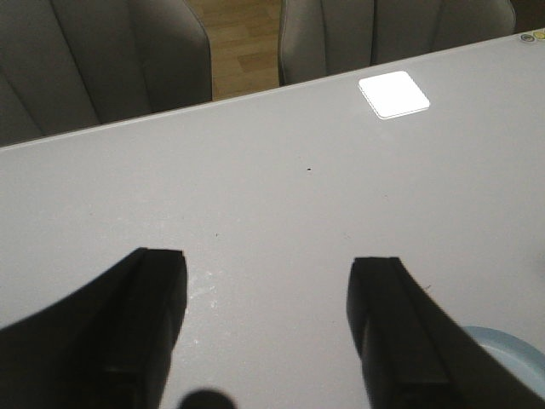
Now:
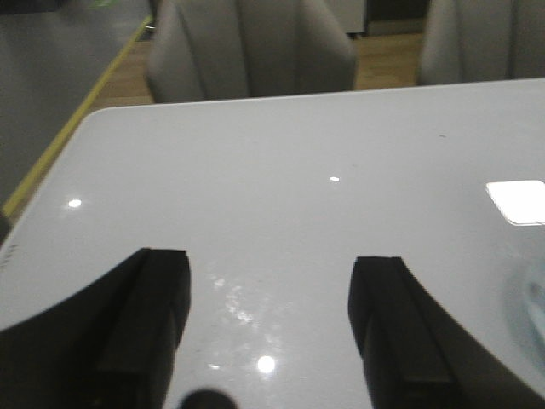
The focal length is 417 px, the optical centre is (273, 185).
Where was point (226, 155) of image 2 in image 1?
[59, 238]
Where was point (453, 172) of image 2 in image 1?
[325, 225]
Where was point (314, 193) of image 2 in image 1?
hidden
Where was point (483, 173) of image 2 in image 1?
[354, 222]
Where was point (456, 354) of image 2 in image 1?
on the gripper
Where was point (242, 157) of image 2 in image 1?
[80, 238]
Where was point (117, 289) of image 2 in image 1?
on the gripper
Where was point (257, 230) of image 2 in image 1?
hidden
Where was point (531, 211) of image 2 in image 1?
hidden
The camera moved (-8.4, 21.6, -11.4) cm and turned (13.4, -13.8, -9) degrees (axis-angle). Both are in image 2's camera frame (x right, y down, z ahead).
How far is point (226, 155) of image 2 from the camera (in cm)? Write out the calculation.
In image 1: (59, 238)
Lens distortion: small
With the camera's turn undone = (59, 238) rotated by (-13.4, 13.8, 9) degrees = (154, 306)
Disparity in y = 306 - 155 = 151 px
Pixels from centre = 306 - 185 = 121 px
Depth = (focal length * move down - pixels from centre * move ahead) / disparity = (417 * 21.6 - 121 * (-11.4)) / 151 = (9007.2 - (-1379.4)) / 151 = 10386.6 / 151 = 68.8 cm
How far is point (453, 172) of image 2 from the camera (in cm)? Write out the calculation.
In image 1: (325, 225)
Lens distortion: small
With the camera's turn undone = (325, 225) rotated by (-13.4, 13.8, 9) degrees = (422, 351)
Disparity in y = 351 - 172 = 179 px
Pixels from centre = 351 - 185 = 166 px
Depth = (focal length * move down - pixels from centre * move ahead) / disparity = (417 * 21.6 - 166 * (-11.4)) / 179 = (9007.2 - (-1892.4)) / 179 = 10899.6 / 179 = 60.9 cm
